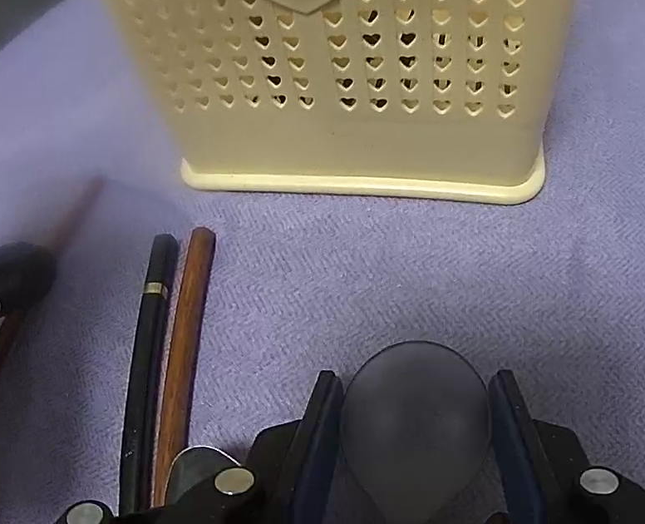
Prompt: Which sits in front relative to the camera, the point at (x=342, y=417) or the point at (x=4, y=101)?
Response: point at (x=342, y=417)

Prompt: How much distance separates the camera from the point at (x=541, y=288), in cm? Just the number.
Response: 13.7

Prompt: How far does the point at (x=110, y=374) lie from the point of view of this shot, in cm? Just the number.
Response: 14.8

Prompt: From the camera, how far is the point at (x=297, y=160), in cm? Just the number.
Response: 16.6

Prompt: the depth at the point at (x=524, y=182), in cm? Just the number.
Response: 15.3

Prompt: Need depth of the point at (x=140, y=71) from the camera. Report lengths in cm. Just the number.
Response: 14.6

